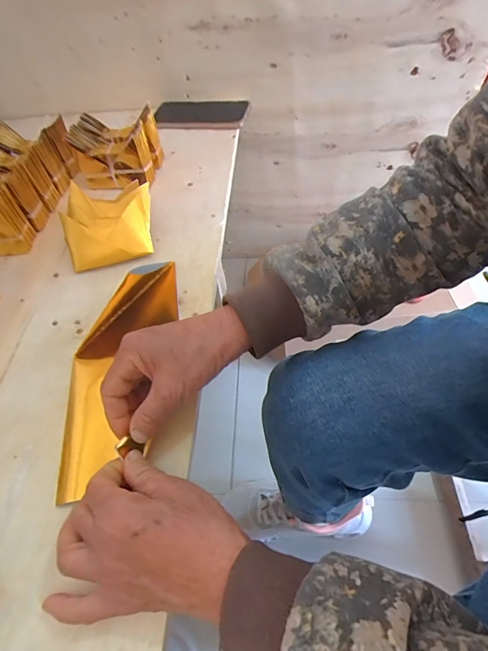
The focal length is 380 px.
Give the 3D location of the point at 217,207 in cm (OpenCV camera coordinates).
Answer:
(-3.5, -15.6, 50.1)

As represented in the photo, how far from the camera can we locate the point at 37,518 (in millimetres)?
295

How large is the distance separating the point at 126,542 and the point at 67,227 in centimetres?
36.6

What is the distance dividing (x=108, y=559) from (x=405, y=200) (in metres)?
0.306

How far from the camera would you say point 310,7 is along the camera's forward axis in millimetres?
559

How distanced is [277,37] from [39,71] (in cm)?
40.0

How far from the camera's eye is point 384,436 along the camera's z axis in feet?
0.885

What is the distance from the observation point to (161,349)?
26.9 cm

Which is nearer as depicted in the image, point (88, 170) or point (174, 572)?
point (174, 572)

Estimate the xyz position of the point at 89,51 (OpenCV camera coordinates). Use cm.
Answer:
(-24.5, -43.4, 60.1)

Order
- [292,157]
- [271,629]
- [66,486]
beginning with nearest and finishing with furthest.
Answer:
[271,629], [66,486], [292,157]

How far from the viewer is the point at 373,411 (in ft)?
0.881

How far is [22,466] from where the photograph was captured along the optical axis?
1.047 ft

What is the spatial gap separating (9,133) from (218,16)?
14.35 inches

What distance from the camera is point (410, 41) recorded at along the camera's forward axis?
59.2 cm

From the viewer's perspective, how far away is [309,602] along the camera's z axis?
0.178 m

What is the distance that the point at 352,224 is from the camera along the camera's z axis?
283mm

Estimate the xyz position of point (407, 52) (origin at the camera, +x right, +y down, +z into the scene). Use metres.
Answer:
(0.261, -0.436, 0.605)

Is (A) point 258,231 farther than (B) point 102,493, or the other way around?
(A) point 258,231

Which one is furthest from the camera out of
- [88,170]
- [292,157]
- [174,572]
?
[292,157]

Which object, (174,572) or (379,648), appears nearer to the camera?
(379,648)

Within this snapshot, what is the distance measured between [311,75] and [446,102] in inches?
9.40

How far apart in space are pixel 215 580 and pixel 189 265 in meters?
0.313
